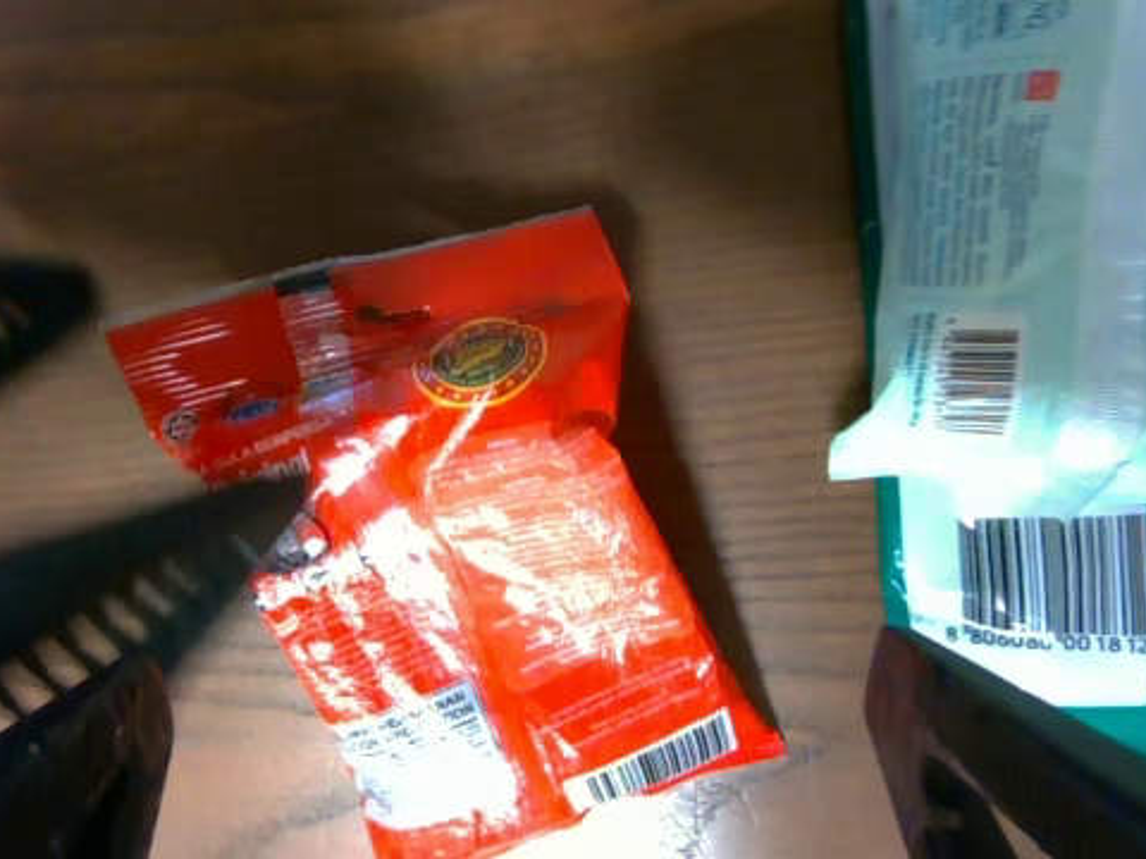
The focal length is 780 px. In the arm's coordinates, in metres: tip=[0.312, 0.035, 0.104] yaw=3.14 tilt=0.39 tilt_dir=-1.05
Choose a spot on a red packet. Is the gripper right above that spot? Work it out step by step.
Red packet: at (471, 592)
Spot straight below the gripper: (570, 552)
Offset right in the image ≈ -0.022 m
Offset up in the image ≈ -0.011 m
Image right, in the arm's axes = (cos(yaw), sin(yaw)) = (cos(3.14), sin(3.14)) = (-1.000, 0.002)
Image up, in the arm's axes = (-sin(yaw), cos(yaw)) = (-0.002, -1.000)
Move = offset right × image right + offset up × image up = -0.022 × (-1.000, 0.002) + (-0.011) × (-0.002, -1.000) = (0.022, 0.011) m
Target = tip + move = (0.312, 0.035) + (0.022, 0.011) = (0.334, 0.046) m
Distance to move = √(0.022² + 0.011²) = 0.025 m
Lined up (within 0.02 m)? 0.025 ≥ 0.02, so no
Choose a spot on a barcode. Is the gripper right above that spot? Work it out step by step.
Barcode: at (1056, 573)
Spot straight below the gripper: (570, 552)
Offset right in the image ≈ 0.107 m
Offset up in the image ≈ -0.006 m
Image right, in the arm's axes = (cos(yaw), sin(yaw)) = (cos(3.14), sin(3.14)) = (-1.000, 0.002)
Image up, in the arm's axes = (-sin(yaw), cos(yaw)) = (-0.002, -1.000)
Move = offset right × image right + offset up × image up = 0.107 × (-1.000, 0.002) + (-0.006) × (-0.002, -1.000) = (-0.107, 0.006) m
Target = tip + move = (0.312, 0.035) + (-0.107, 0.006) = (0.205, 0.041) m
Distance to move = √((-0.107)² + 0.006²) = 0.107 m
Lined up (within 0.02 m)? 0.107 ≥ 0.02, so no
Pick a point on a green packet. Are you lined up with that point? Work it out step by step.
Green packet: at (1104, 607)
Spot straight below the gripper: (570, 552)
Offset right in the image ≈ 0.117 m
Offset up in the image ≈ -0.013 m
Image right, in the arm's axes = (cos(yaw), sin(yaw)) = (cos(3.14), sin(3.14)) = (-1.000, 0.002)
Image up, in the arm's axes = (-sin(yaw), cos(yaw)) = (-0.002, -1.000)
Move = offset right × image right + offset up × image up = 0.117 × (-1.000, 0.002) + (-0.013) × (-0.002, -1.000) = (-0.117, 0.013) m
Target = tip + move = (0.312, 0.035) + (-0.117, 0.013) = (0.195, 0.048) m
Distance to move = √((-0.117)² + 0.013²) = 0.118 m
Lined up (within 0.02 m)? 0.118 ≥ 0.02, so no
